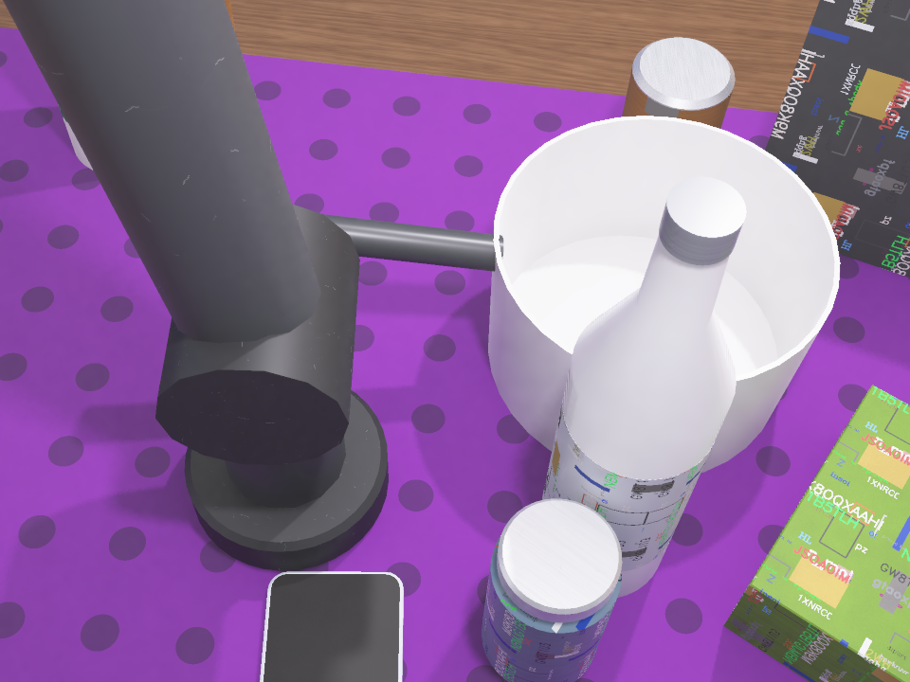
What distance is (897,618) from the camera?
1.947ft

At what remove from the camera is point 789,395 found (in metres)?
0.741

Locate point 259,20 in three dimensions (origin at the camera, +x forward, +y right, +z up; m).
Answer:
(2.322, -0.397, 0.651)

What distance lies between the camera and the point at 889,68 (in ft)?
2.215

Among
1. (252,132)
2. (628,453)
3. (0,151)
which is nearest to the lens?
(252,132)

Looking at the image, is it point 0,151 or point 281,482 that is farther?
point 0,151

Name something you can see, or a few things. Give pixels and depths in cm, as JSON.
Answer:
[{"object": "bottle", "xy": [652, 384], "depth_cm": 49.0}]

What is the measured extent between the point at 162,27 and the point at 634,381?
9.54 inches

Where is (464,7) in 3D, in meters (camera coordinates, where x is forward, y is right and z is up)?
(2.363, 0.019, 0.690)

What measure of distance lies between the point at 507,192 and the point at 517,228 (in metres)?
0.057

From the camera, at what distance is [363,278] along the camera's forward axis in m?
0.784

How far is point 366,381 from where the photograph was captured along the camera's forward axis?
2.421 ft

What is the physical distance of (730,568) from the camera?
67.3cm

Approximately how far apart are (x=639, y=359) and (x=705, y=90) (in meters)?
0.299

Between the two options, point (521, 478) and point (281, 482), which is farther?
point (521, 478)

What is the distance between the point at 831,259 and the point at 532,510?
245 mm

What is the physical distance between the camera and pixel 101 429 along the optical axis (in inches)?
28.05

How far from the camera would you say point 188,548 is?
67.0cm
